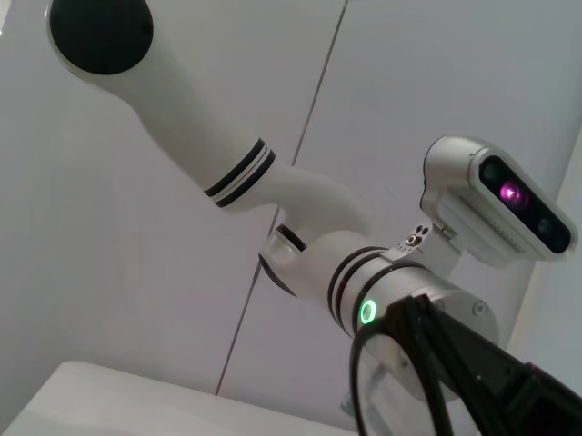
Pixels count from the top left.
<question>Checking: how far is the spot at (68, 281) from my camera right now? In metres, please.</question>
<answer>about 0.718 metres</answer>
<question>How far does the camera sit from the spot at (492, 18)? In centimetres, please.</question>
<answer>about 75.2 centimetres</answer>
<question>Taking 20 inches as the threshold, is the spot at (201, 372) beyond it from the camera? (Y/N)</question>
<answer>Y</answer>
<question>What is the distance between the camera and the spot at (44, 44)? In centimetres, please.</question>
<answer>about 69.1 centimetres</answer>
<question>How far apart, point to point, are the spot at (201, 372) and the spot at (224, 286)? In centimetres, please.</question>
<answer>about 12.2 centimetres</answer>
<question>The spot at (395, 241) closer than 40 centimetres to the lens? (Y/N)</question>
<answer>N</answer>
